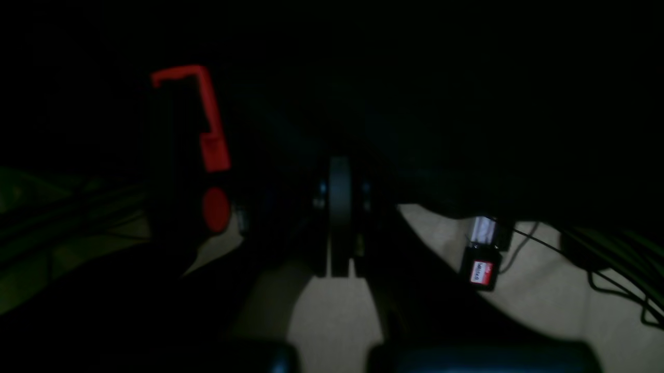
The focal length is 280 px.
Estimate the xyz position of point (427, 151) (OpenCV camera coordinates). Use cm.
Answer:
(4.8, -2.0, 15.2)

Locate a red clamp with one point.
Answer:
[216,152]

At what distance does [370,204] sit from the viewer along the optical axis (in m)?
0.09

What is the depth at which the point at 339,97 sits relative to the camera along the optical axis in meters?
0.15

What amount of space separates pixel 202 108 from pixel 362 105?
8.1 centimetres

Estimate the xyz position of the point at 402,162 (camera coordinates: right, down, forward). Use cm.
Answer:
(3.6, -1.5, 15.5)

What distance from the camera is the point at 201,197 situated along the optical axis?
0.452ft

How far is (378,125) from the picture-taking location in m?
0.15

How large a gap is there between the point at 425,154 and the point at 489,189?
40mm

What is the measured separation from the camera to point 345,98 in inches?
5.91

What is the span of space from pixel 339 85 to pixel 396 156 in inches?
1.91

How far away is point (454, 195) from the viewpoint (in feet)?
0.51

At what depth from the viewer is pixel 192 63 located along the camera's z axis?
0.16 metres

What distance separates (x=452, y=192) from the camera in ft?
0.51
